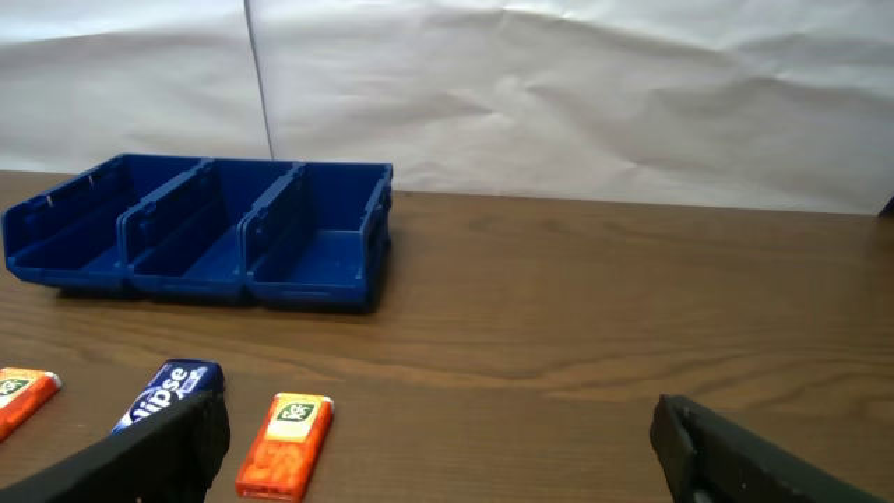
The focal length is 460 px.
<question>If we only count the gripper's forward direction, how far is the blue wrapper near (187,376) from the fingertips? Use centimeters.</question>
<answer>~14.5 centimeters.</answer>
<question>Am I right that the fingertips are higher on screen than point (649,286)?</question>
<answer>No.</answer>
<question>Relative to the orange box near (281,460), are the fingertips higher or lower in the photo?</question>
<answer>Higher.</answer>
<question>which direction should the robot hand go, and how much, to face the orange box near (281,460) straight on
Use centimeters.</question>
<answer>9.3 centimeters to the left, 14.7 centimeters down.</answer>
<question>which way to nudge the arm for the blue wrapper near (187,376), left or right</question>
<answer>Left.</answer>
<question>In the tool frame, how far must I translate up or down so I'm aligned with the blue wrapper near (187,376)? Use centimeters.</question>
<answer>13.4 centimeters down.</answer>
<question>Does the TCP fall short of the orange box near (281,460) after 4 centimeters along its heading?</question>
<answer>Yes.</answer>
